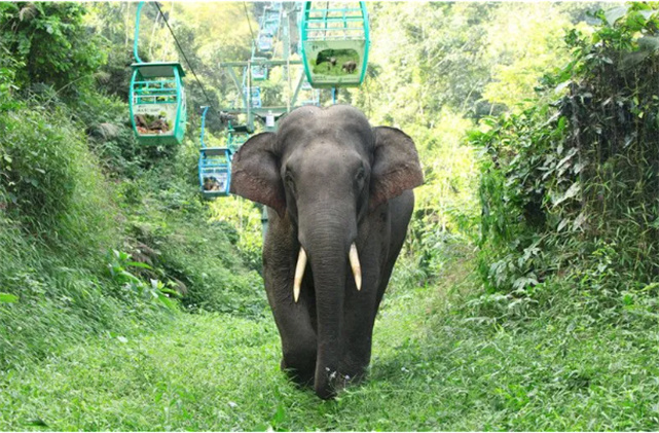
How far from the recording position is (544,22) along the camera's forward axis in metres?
34.0

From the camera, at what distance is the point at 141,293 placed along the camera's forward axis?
40.4ft

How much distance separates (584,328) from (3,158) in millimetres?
6222

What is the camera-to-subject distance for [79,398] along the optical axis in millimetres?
6148

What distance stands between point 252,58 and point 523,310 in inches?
658

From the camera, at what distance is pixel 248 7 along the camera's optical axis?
72.7 metres

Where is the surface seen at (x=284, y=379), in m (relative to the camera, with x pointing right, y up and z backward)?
(-0.34, -1.23, -7.14)

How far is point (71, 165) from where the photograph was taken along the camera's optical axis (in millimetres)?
10688

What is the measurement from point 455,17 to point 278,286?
38.3m

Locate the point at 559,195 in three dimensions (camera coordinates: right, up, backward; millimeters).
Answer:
(2133, 190, -8758)

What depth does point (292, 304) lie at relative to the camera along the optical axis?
710 centimetres

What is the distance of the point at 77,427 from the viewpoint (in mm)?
5246

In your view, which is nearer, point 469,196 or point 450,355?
point 450,355

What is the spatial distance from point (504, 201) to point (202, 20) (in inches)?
2422

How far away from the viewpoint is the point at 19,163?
10070 millimetres

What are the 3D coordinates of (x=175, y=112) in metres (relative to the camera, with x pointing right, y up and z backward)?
(-2.38, 1.60, -14.61)

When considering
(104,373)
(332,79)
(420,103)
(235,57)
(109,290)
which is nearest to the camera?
(104,373)

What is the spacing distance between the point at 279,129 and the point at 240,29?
61943 mm

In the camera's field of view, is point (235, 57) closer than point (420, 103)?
No

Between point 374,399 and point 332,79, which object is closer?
point 374,399

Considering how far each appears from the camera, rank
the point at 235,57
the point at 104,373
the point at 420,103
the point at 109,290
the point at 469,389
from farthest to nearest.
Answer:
the point at 235,57, the point at 420,103, the point at 109,290, the point at 104,373, the point at 469,389

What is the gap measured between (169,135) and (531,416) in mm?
10471

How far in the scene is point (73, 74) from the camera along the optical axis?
17.3 meters
